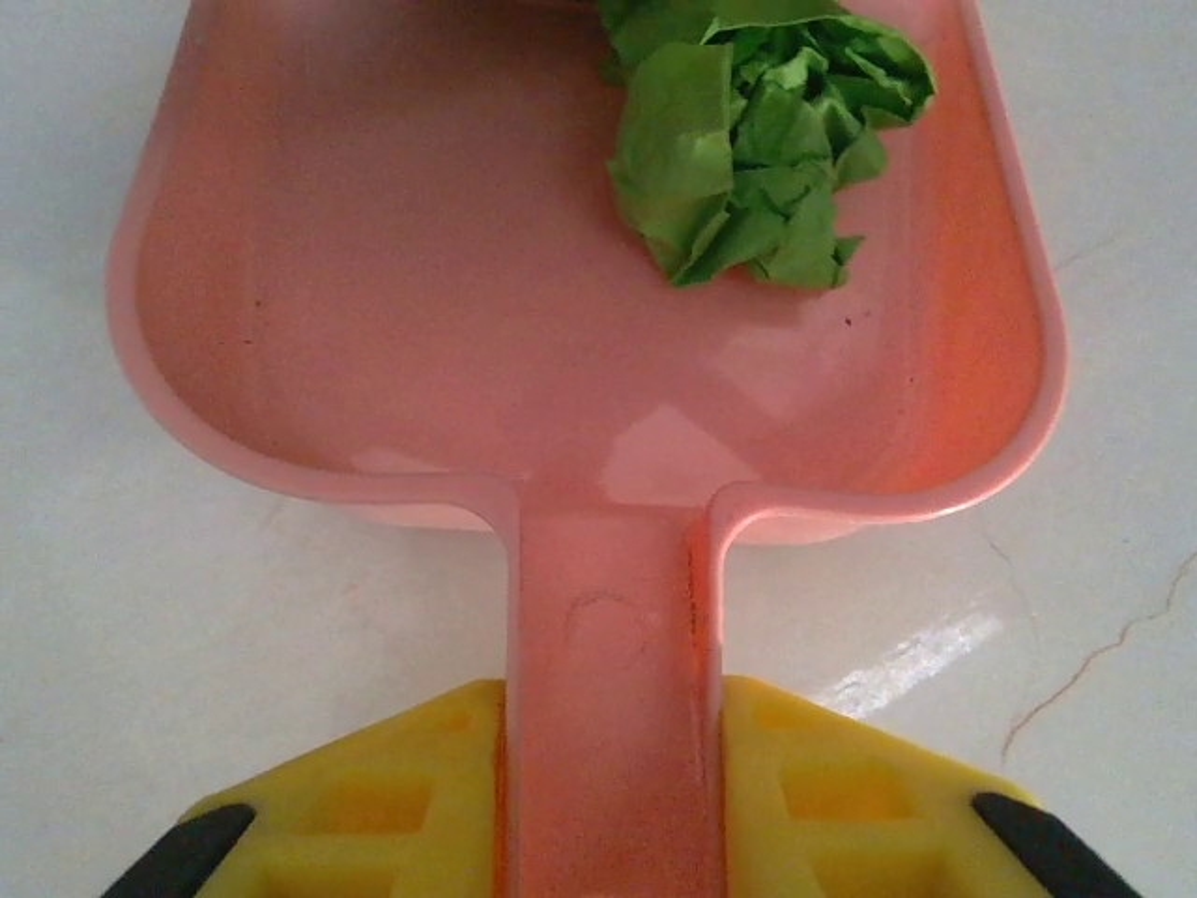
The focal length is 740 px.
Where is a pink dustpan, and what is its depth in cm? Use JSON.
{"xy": [388, 304], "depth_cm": 13.9}
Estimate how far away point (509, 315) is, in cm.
14.2
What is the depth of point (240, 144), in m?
0.13
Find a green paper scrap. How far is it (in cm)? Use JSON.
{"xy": [758, 107], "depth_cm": 12.7}
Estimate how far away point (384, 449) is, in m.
0.13
